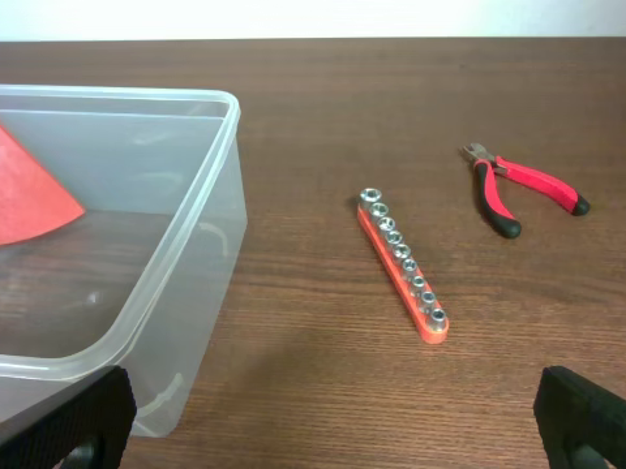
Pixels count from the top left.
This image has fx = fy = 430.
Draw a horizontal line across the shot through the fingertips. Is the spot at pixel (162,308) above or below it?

above

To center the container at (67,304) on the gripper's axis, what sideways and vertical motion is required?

left by 0.173 meters, then down by 0.086 meters

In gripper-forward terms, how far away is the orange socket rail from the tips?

about 0.125 meters

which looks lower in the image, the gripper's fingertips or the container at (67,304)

the gripper's fingertips

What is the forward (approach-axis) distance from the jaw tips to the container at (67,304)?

about 0.159 meters

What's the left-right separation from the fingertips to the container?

left by 0.173 meters

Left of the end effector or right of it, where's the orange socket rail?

right

